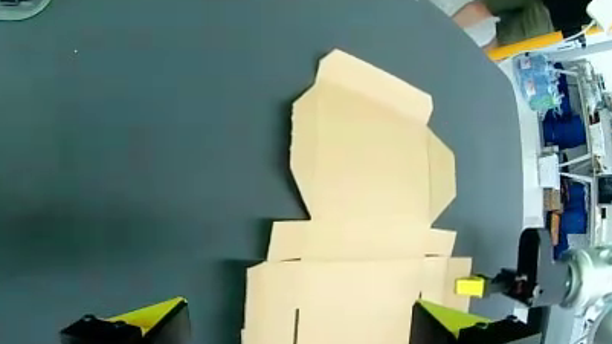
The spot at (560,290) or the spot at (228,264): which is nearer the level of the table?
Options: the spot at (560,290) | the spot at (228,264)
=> the spot at (228,264)
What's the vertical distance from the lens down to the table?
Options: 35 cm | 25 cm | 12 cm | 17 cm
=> 25 cm
